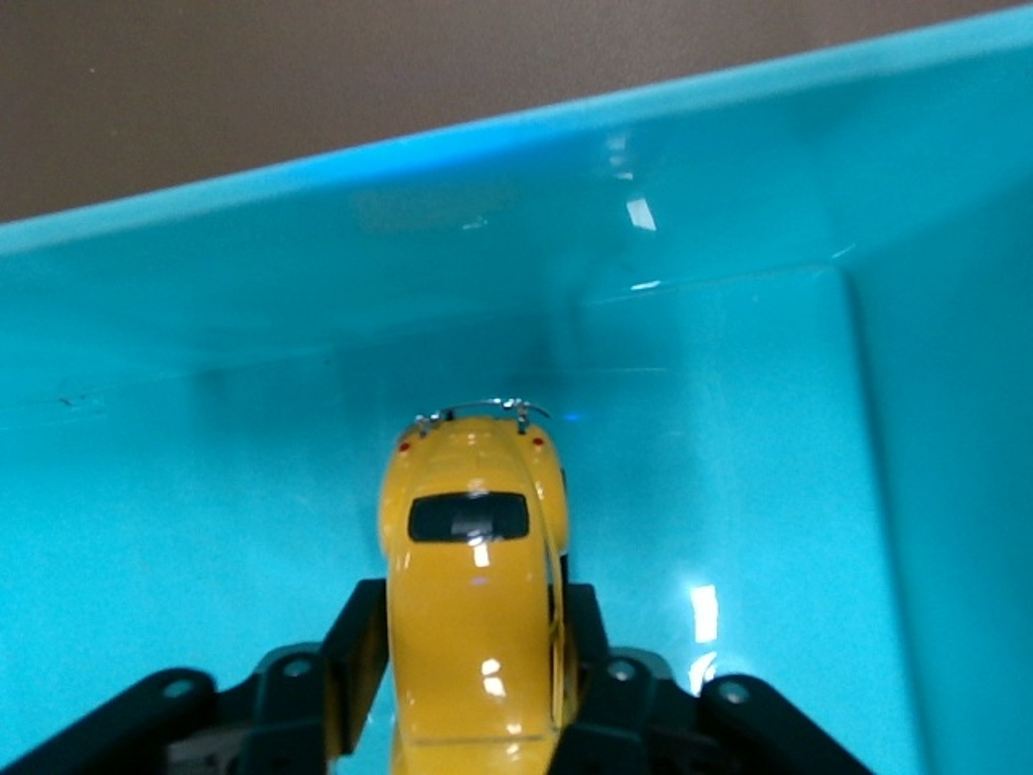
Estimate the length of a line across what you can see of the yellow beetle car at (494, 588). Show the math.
Actual size ~ 4.0 cm
Endpoints: (386, 594), (567, 585)
Apparent size = sqrt((567 - 386)**2 + (594 - 585)**2) = 181 px
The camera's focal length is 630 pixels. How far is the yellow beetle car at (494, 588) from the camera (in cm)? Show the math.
Distance from the camera = focal length * actual size / apparent size = 630 * 4.0 / 181 = 13.9 cm
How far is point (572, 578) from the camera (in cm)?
17.9
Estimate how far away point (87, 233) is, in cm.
10.4
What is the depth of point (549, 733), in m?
0.134
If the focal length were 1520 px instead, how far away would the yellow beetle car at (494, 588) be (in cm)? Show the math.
Distance from the camera = focal length * actual size / apparent size = 1520 * 4.0 / 181 = 33.6 cm
